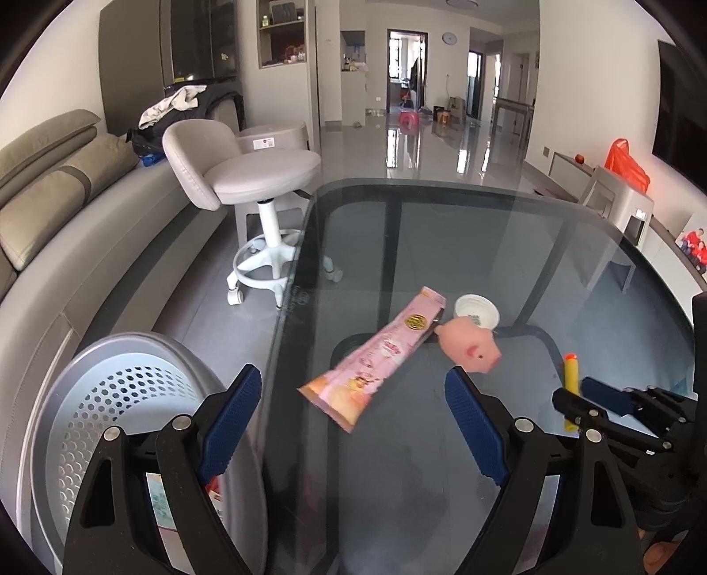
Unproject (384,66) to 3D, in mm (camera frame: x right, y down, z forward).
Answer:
(545, -4069, 3498)

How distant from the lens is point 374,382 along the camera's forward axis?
159 mm

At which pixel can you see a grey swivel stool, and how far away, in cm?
(256, 177), 53.4 cm

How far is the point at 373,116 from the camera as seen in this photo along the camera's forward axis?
3957mm

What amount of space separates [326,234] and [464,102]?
17.805 feet

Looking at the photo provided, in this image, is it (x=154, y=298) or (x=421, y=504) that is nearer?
(x=421, y=504)

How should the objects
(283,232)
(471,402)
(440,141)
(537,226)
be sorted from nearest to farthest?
(471,402) < (537,226) < (283,232) < (440,141)

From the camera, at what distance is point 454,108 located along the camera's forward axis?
12.725 ft

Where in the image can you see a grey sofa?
(52, 207)

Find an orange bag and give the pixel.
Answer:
[627, 162]

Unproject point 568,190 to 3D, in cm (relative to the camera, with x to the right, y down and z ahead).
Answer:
(142.9, -70.4, 127.7)

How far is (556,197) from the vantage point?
1608mm

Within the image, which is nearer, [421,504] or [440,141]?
[421,504]

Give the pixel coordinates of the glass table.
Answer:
[442, 231]

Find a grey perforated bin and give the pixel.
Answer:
(102, 420)

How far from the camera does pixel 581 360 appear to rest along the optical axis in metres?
0.183

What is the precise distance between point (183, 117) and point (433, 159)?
7.427 feet

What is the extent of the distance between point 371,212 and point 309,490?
1.129 ft

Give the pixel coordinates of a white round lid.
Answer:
(477, 311)

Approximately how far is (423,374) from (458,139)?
3956 mm

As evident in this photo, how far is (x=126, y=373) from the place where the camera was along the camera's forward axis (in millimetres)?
187

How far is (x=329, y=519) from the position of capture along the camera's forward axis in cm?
11.8

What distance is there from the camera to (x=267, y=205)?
2.234 feet
